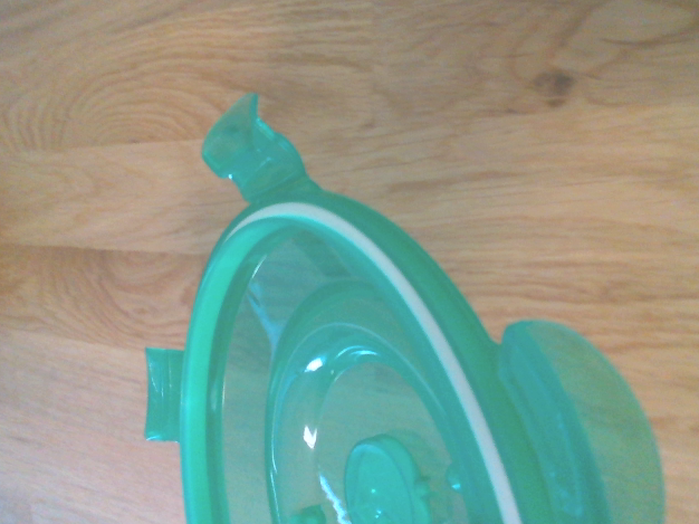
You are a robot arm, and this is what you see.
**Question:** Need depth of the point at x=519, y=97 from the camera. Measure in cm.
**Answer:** It's 20.9 centimeters away.

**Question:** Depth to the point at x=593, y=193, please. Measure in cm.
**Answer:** About 20.4 centimeters.

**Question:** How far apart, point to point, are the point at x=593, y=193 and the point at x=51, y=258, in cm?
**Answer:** Around 28.2 centimeters, point to point.

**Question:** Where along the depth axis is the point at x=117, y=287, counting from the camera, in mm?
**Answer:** That's 338 millimeters.

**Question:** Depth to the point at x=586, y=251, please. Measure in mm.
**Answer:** Looks like 209 millimeters.

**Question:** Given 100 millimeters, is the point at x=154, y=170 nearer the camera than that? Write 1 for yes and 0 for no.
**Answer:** 0

